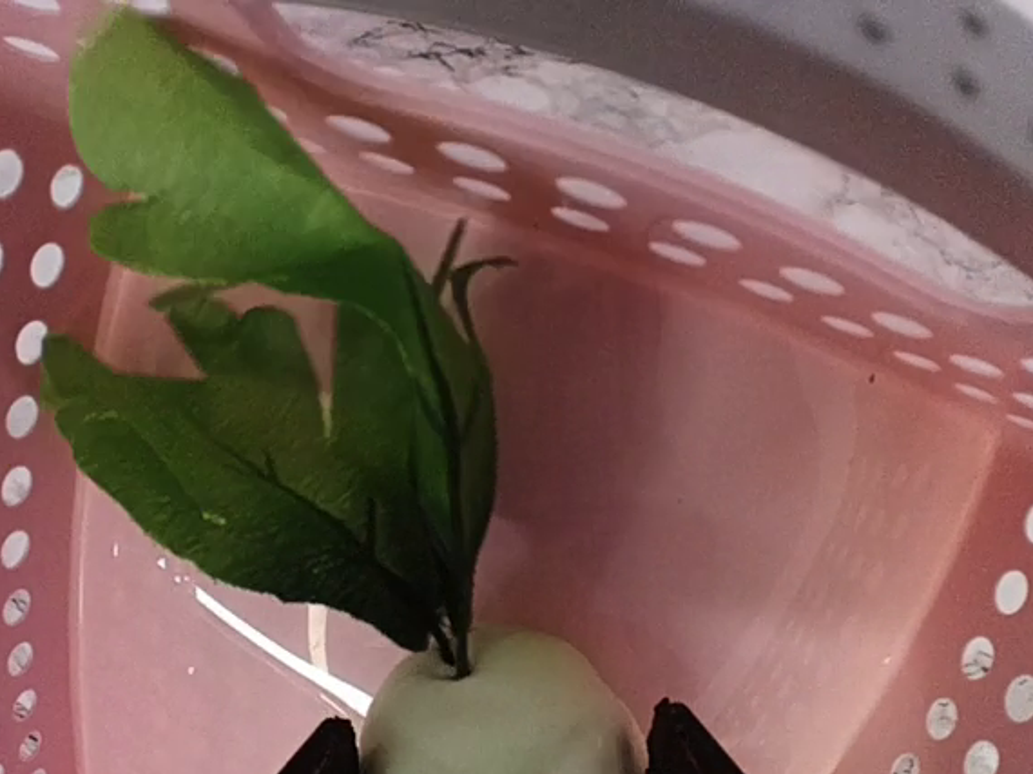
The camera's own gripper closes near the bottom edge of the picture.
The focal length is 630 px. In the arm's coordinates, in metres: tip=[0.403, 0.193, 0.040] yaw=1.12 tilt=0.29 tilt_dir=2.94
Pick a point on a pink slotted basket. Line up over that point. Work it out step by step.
Pink slotted basket: at (791, 466)
Where the gripper would land: (495, 747)
Error right in the image ≈ 0.055 m
Error up in the image ≈ 0.041 m
Image right, in the arm's axes = (cos(yaw), sin(yaw)) = (cos(1.12), sin(1.12)) = (0.436, 0.900)
Image up, in the arm's axes = (-sin(yaw), cos(yaw)) = (-0.900, 0.436)
Move = error right × image right + error up × image up = 0.055 × (0.436, 0.900) + 0.041 × (-0.900, 0.436) = (-0.013, 0.067) m
New position = tip + move = (0.403, 0.193) + (-0.013, 0.067) = (0.390, 0.260) m
Length of the move = √((-0.013)² + 0.067²) = 0.068 m
Lined up before moving (within 0.02 m)? 0.068 ≥ 0.02, so no
